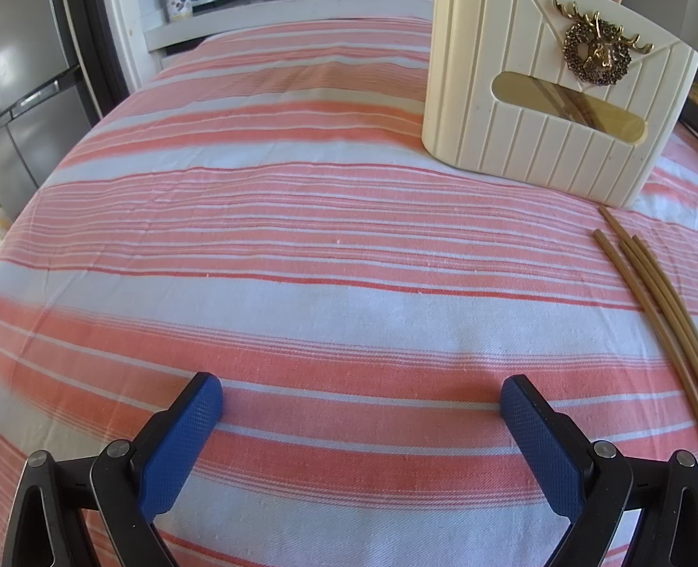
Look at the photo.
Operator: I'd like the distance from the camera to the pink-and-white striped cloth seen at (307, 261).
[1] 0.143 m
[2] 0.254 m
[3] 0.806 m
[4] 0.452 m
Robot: [1]
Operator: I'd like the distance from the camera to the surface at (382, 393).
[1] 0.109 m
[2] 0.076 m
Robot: [1]
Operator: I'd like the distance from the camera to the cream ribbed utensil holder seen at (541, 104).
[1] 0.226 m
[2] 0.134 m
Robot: [2]
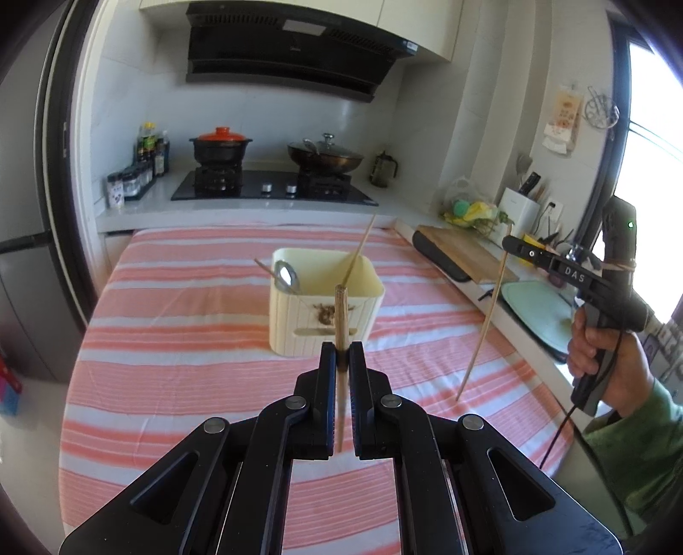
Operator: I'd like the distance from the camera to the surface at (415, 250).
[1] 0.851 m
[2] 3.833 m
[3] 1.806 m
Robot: [1]
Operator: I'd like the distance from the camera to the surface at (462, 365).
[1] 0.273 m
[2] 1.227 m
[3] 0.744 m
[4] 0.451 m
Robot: [4]
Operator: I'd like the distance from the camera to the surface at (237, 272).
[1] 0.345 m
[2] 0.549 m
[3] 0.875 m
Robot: [2]
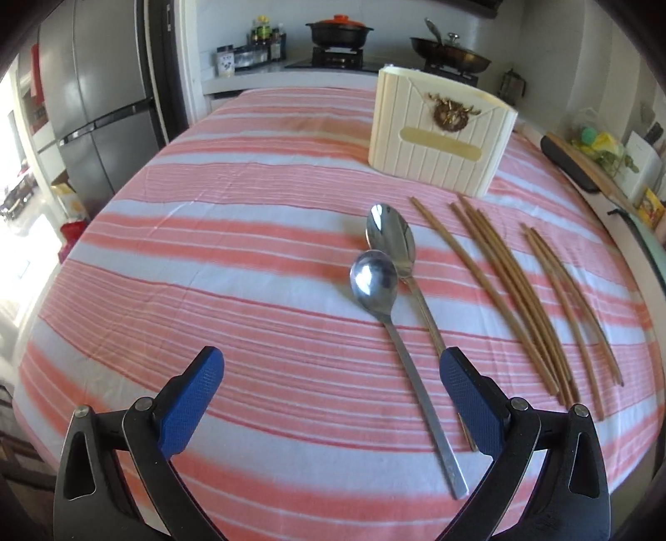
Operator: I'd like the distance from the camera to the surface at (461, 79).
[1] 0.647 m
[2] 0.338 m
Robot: [1]
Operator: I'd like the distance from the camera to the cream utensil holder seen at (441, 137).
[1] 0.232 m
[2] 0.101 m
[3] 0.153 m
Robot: [1]
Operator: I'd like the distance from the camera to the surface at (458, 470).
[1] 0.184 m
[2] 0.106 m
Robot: [2]
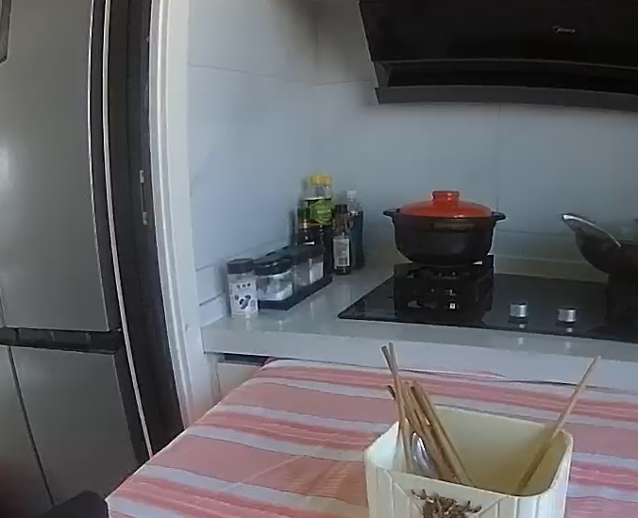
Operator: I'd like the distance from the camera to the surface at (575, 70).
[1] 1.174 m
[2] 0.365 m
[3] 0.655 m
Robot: [1]
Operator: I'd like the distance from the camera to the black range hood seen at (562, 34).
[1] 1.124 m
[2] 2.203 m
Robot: [1]
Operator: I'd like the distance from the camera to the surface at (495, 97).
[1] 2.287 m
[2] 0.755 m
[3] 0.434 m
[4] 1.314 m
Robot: [4]
